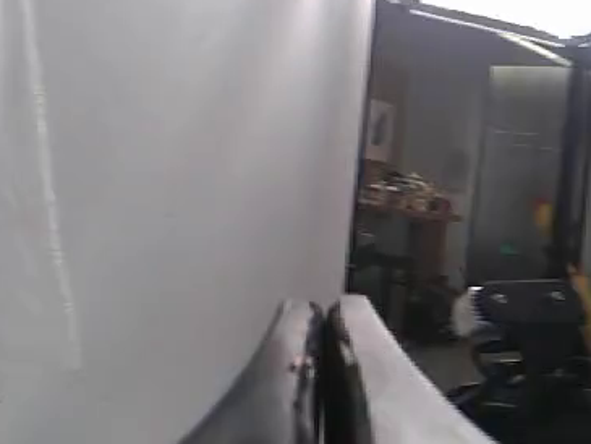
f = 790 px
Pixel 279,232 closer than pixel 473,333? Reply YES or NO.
NO
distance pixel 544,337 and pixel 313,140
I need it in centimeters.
55.7
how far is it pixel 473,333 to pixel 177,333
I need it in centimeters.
48.0
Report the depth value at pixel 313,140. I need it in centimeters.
94.8
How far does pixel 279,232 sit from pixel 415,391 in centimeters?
84.6
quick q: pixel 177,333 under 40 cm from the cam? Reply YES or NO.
NO
